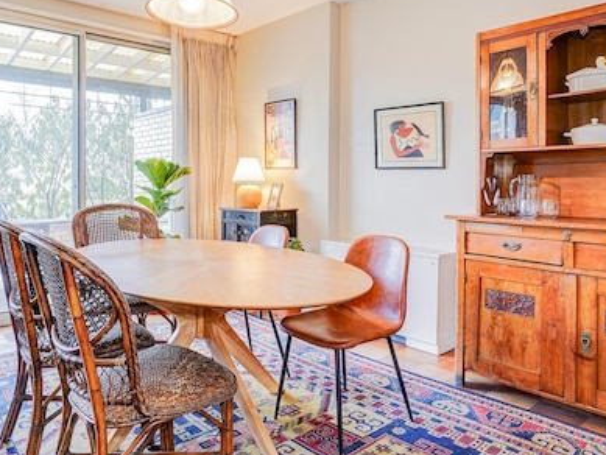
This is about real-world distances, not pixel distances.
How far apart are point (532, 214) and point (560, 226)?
1.21ft

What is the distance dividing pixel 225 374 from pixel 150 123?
340 cm

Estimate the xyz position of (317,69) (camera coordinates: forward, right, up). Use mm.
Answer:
(4120, 120, 1372)

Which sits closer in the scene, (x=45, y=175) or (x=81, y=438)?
(x=81, y=438)

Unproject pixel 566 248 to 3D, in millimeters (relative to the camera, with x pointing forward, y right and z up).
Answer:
(2362, 1257, -94)

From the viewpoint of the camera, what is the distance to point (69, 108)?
4105mm

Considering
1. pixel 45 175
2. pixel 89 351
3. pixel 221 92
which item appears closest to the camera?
pixel 89 351

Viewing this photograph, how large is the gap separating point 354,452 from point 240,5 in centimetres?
354

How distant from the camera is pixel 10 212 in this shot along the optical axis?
152 inches

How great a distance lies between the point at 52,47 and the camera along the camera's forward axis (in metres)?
3.99

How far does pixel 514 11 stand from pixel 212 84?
2.85 m

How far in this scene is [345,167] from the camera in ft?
13.7

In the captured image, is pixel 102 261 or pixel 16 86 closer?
pixel 102 261

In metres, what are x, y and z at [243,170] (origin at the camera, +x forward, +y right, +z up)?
(4.50, -0.55, 0.54)

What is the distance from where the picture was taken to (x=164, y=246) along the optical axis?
2680mm

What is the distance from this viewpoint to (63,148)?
408 cm

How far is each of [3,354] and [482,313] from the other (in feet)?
9.79

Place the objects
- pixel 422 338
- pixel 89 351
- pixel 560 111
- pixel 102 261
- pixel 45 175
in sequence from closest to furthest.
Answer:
pixel 89 351, pixel 102 261, pixel 560 111, pixel 422 338, pixel 45 175

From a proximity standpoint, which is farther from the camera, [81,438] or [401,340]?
[401,340]

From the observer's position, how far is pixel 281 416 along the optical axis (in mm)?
2396

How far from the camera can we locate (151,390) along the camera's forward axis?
1558mm

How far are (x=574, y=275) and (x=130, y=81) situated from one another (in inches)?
154

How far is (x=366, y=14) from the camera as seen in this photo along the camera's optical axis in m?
3.87
